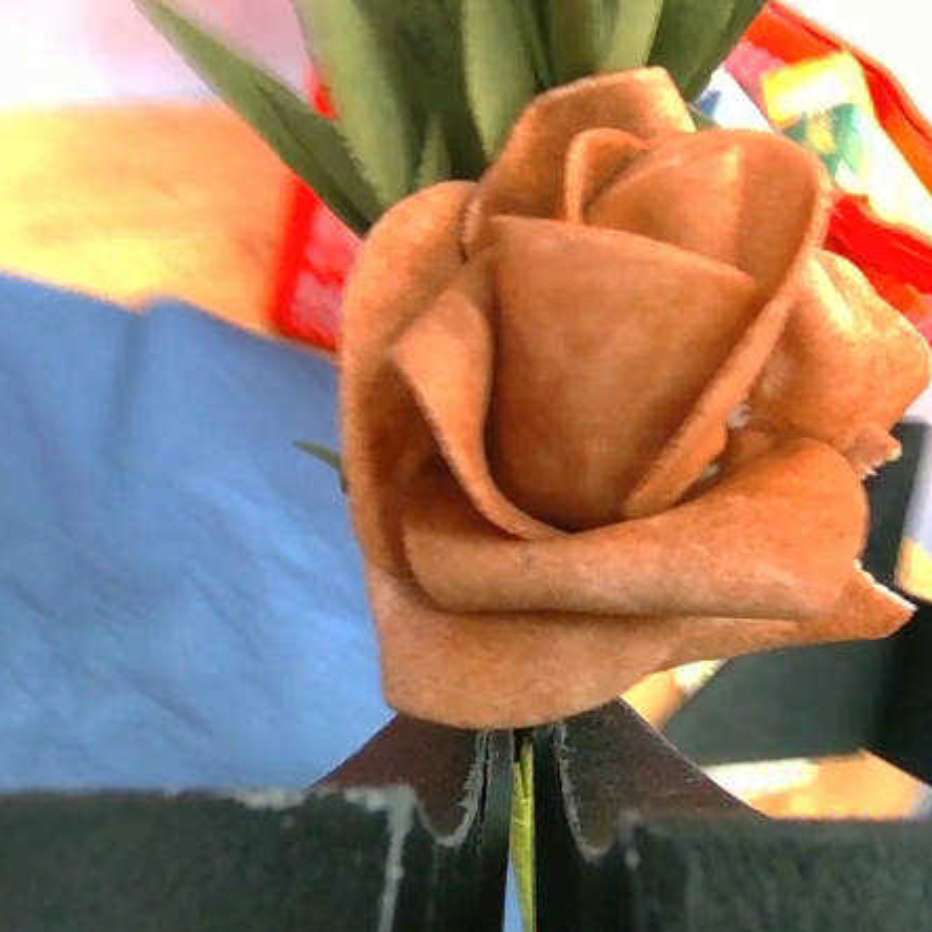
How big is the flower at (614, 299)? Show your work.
True span ≈ 5.3 cm
Edge pixels: (573, 83), (683, 662)
Apparent span = √((683 − 573)² + (662 − 83)²) = 589 px
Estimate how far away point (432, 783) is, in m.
0.078
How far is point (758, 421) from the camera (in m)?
0.083
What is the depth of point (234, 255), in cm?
60.1
